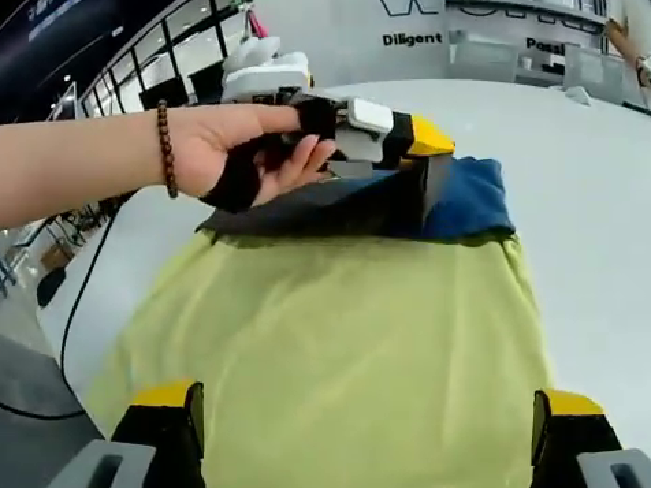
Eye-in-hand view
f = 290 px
pixel [311, 248] camera range (cm):
26.0
depth reading for pixel [218, 280] (cm):
25.9
the garment @ [346, 368] depth (from camera) (cm):
16.4
pixel [560, 421] camera distance (cm):
5.4
